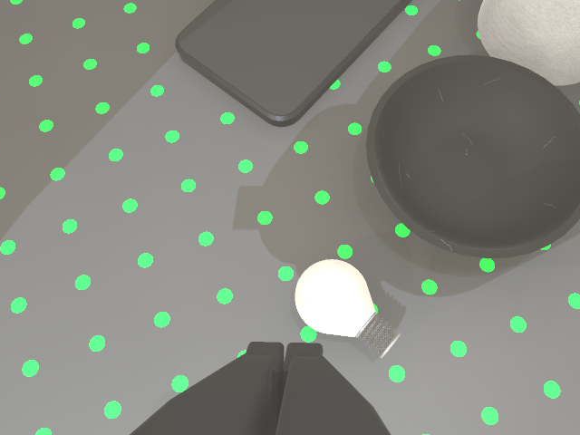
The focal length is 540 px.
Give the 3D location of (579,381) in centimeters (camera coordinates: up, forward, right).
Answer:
(-6.1, 19.5, 10.8)

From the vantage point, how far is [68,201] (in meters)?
0.231

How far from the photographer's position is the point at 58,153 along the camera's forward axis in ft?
0.787

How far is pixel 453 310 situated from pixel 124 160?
0.152 m

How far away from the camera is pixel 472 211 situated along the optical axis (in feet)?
0.712

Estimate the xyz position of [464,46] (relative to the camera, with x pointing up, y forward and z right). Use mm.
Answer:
(81, 251, 83)

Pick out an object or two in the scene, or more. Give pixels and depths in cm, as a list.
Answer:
- bowl (481,157): 22.6 cm
- bulb (341,304): 18.4 cm

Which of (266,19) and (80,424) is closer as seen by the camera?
(80,424)

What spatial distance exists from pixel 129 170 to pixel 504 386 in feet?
0.575

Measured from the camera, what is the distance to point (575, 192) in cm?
20.0

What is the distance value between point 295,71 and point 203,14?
0.054 m

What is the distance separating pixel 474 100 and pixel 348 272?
0.100 m

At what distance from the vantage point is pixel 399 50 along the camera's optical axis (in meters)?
0.252

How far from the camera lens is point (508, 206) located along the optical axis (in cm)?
21.7

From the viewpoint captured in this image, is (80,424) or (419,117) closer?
(80,424)

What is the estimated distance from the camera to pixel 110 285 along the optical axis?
21.7 cm

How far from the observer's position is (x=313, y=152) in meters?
0.235
